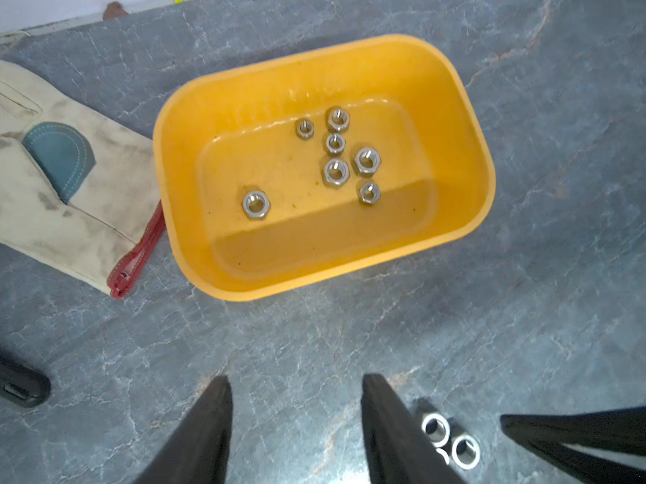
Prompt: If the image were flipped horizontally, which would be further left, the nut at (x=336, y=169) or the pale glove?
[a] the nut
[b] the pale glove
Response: a

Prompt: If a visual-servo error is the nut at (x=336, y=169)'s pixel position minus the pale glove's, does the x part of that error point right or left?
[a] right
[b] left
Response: a

